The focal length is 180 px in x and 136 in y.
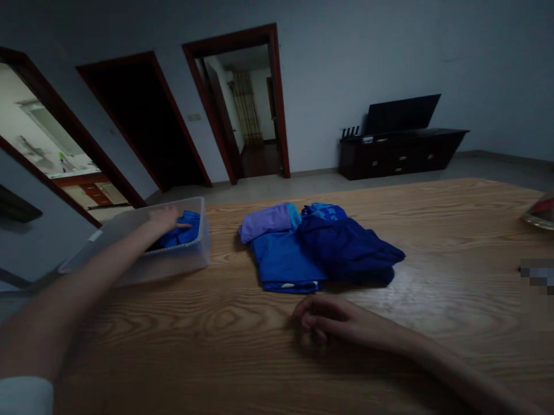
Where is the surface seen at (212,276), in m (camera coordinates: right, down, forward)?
(-0.160, 0.227, 0.424)

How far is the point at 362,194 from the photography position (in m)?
0.785

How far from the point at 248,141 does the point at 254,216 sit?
19.014ft

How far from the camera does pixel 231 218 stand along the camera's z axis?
2.215 feet

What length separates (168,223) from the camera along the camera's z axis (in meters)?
0.418

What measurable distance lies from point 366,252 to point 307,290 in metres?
0.157

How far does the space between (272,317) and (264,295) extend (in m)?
0.054

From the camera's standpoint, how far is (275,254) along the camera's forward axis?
447 millimetres

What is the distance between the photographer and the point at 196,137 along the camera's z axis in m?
2.246

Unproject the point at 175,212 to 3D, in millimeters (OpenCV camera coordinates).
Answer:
(-303, 19, 493)

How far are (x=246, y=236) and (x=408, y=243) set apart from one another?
41.8 centimetres

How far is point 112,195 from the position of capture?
8.558 ft

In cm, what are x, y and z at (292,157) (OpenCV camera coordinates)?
(21.2, -97.1, 261.0)

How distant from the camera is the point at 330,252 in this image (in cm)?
38.9

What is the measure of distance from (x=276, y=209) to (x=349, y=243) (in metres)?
0.219

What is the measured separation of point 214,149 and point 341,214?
7.886 feet

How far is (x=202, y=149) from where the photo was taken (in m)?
2.379

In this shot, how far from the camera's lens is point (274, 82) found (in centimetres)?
196.3
